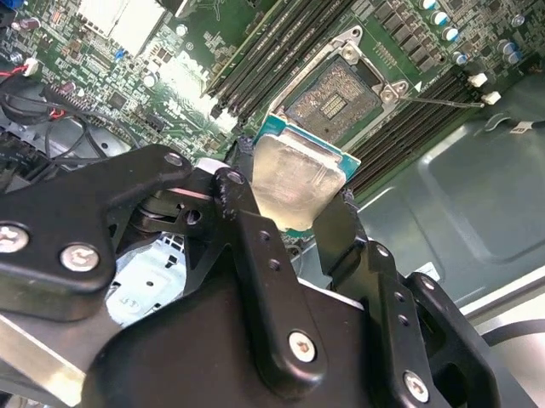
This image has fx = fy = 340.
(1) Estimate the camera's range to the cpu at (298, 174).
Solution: 14.4 centimetres
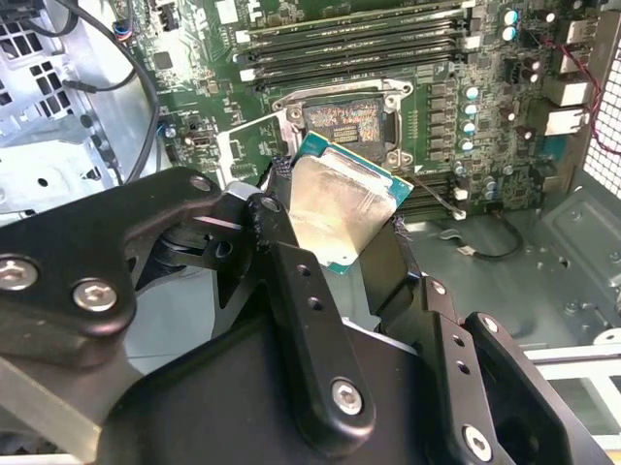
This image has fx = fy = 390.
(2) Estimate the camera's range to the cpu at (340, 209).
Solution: 14.4 centimetres
